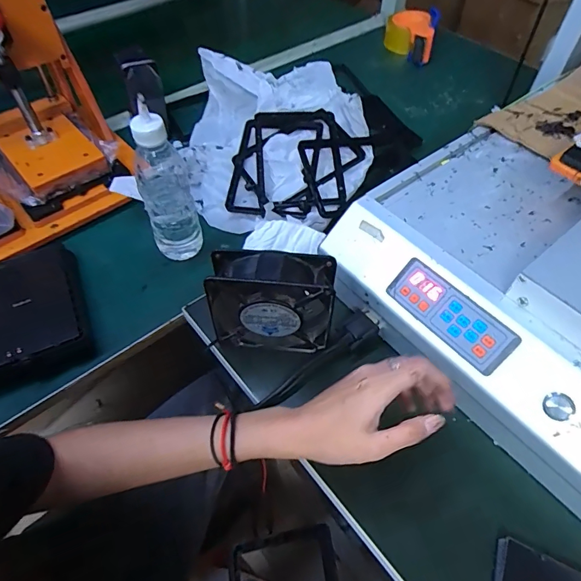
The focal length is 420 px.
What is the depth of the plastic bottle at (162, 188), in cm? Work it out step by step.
Edge pixels: (138, 93), (184, 261)
True span ~ 20.5 cm
Span in the image = sqrt((184 - 138)**2 + (261 - 93)**2) = 174 px
Distance from the camera = focal length * true span / span in the image = 420 * 20.5 / 174 = 49.5 cm
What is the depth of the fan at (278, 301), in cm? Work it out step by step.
Edge pixels: (207, 301), (334, 301)
True span ~ 13.0 cm
Span in the image = 334 - 207 = 127 px
Distance from the camera = focal length * true span / span in the image = 420 * 13.0 / 127 = 43.0 cm
